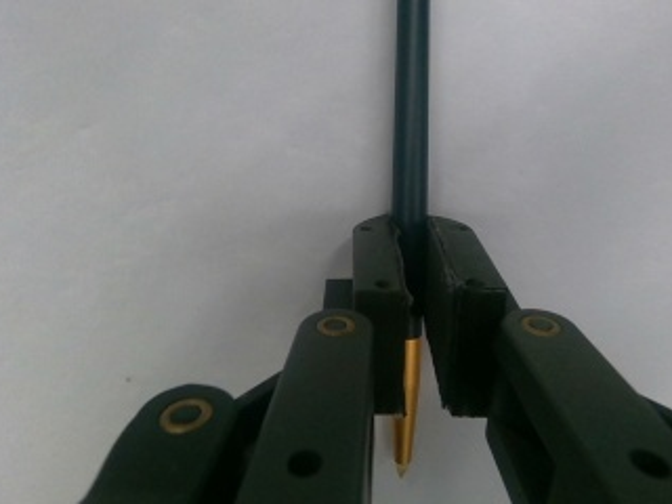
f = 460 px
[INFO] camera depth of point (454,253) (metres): 0.081
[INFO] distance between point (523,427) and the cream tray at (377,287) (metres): no cream tray visible
